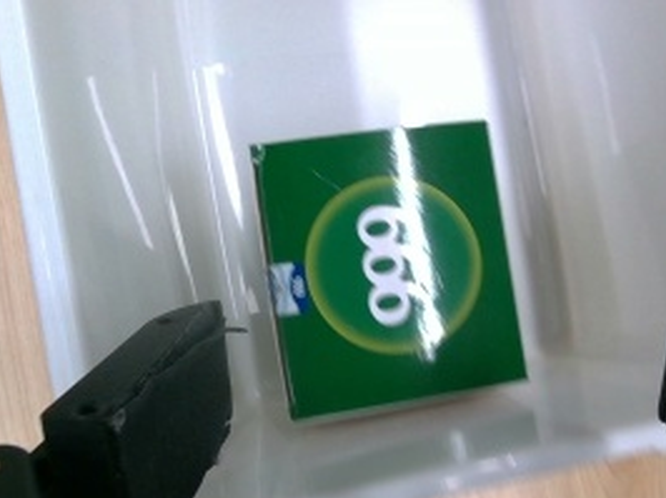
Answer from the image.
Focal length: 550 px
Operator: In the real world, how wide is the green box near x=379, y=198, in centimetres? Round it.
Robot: 7 centimetres
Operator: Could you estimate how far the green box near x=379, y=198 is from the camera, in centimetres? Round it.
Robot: 17 centimetres
